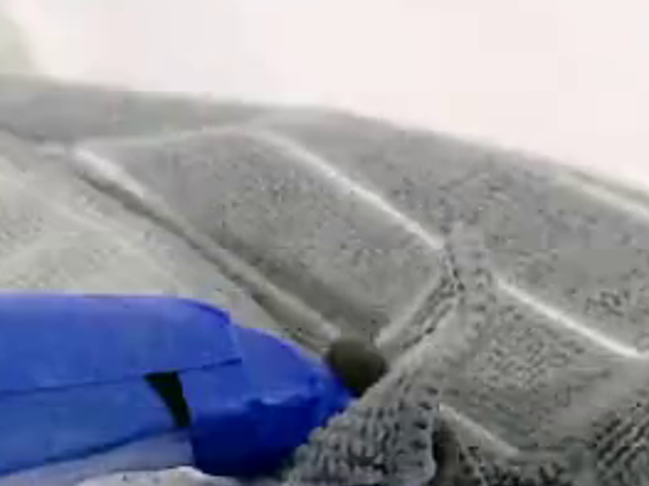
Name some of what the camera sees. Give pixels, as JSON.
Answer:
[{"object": "towel", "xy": [628, 331]}]

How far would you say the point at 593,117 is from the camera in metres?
0.225

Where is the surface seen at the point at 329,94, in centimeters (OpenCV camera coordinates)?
(0.1, -3.5, 27.0)

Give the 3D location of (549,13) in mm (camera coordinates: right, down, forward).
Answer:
(46, -47, 230)

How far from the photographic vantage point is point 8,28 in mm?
346

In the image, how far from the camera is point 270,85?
282 mm

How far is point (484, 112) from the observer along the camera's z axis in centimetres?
24.3

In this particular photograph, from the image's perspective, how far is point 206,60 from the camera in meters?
0.295

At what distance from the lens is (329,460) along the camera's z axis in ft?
0.400

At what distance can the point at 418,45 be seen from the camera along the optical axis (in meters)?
0.252

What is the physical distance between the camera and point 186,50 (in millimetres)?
299
